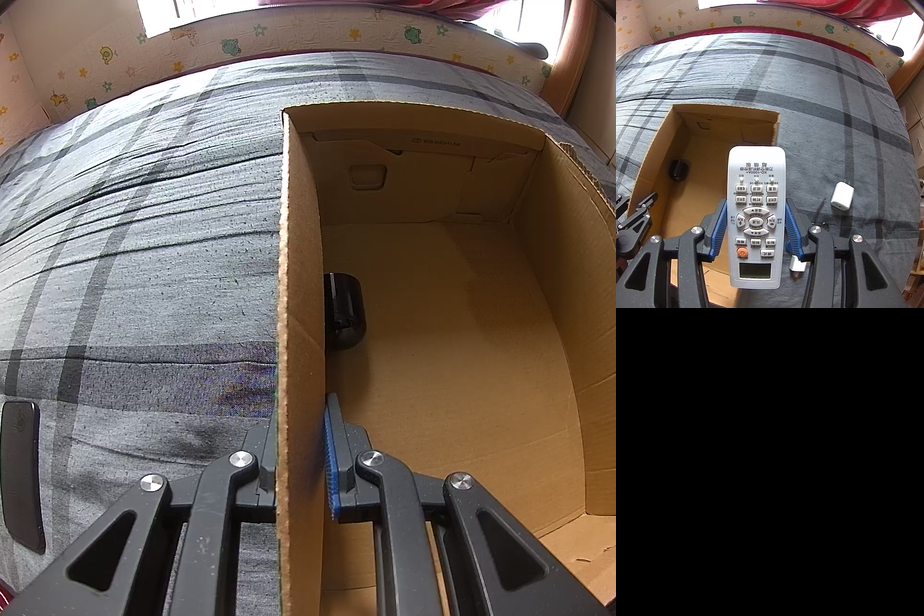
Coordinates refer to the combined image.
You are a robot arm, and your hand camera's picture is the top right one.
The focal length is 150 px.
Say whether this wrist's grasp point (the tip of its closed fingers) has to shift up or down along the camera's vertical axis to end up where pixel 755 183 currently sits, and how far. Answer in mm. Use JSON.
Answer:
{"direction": "up", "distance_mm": 23}

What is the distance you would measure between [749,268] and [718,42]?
2.776 feet

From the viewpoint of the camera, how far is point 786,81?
1.440 ft

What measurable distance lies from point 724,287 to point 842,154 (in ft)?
1.249

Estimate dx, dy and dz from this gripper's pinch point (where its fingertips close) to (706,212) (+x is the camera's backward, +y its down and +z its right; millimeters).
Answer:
(-130, 71, -115)

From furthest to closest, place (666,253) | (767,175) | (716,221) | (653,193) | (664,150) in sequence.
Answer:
(664,150) → (653,193) → (767,175) → (716,221) → (666,253)

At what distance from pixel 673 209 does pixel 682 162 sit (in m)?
0.108

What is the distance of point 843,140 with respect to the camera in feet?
1.169

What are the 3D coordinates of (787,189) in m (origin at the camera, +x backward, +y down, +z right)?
(-0.288, 0.072, 0.035)

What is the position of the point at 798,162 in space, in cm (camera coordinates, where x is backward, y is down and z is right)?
(-31.8, 1.9, 6.2)

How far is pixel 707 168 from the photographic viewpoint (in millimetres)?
297

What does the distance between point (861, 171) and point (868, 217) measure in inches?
4.65

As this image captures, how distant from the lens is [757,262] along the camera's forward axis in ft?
0.317

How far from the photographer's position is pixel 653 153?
0.657 ft

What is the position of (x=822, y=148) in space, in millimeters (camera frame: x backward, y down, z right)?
(-339, -14, 127)

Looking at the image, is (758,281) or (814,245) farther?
(758,281)

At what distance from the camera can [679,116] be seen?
25.6cm

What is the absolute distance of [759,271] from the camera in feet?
0.310

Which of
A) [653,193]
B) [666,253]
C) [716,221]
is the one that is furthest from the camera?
[653,193]

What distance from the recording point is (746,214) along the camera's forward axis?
0.104 m

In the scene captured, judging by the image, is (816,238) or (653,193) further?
(653,193)

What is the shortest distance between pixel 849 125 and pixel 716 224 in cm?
42.2

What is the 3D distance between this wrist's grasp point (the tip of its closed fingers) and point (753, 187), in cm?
2.7

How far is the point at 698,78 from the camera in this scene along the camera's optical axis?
442 mm

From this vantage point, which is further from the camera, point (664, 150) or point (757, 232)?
point (664, 150)

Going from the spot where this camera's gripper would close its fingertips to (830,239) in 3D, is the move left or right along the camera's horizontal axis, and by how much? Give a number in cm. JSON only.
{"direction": "right", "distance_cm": 4.7}

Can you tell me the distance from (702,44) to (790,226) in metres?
0.860
